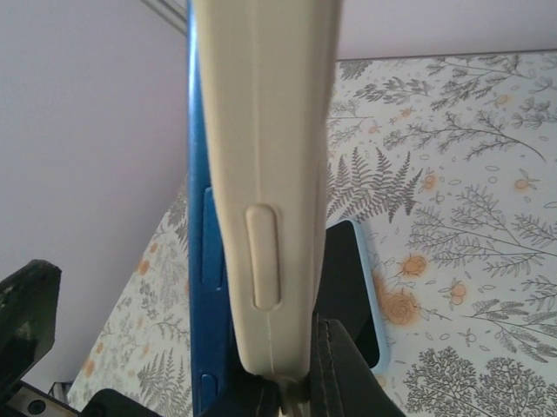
What distance separates the surface at 479,338 from the camera? Answer in a sentence. The surface at 479,338 appears at a camera distance of 26.5 centimetres.
quick check: the table cover at 532,174 or the surface at 171,102 closer to cam? Answer in a sentence. Comparing the table cover at 532,174 with the surface at 171,102, the nearer to the camera is the table cover at 532,174.
How far back from the lens is the surface at 168,104? Answer in a sentence. The distance from the camera to the surface at 168,104 is 71.7 centimetres.
Need to know the nearer one: the surface at 332,156 or the surface at 543,360. Answer in a sentence. Measured from the camera, the closer of the surface at 332,156 and the surface at 543,360 is the surface at 543,360.
Find which of the surface at 170,384 and the surface at 136,347 lies farther from the camera. Answer in a sentence. Comparing the surface at 170,384 with the surface at 136,347, the object at greater depth is the surface at 136,347.
